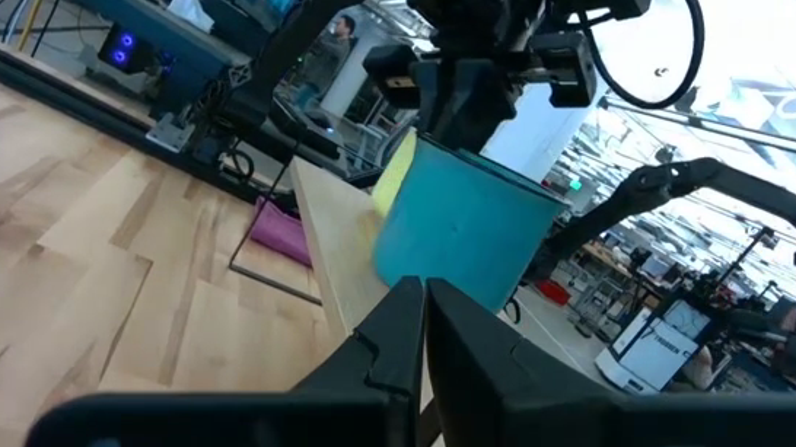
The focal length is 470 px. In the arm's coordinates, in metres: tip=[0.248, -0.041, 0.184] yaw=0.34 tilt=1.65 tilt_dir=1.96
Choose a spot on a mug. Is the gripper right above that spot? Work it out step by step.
Mug: pixel (458, 232)
Where the gripper would land: below the picture
Error right in the picture ~ 0.055 m
Error up in the picture ~ 0.189 m
Picture right, in the arm's axes = (cos(yaw), sin(yaw)) = (cos(0.34), sin(0.34)) = (0.943, 0.333)
Picture up, in the arm's axes = (-sin(yaw), cos(yaw)) = (-0.333, 0.943)
Move = error right * picture right + error up * picture up = 0.055 * (0.943, 0.333) + 0.189 * (-0.333, 0.943) = (-0.011, 0.197) m
Goal = tip + move = (0.248, -0.041) + (-0.011, 0.197) = (0.237, 0.156) m
Length of the move = sqrt((-0.011)**2 + 0.197**2) = 0.197 m
Lined up (within 0.02 m)? 0.197 >= 0.02, so no
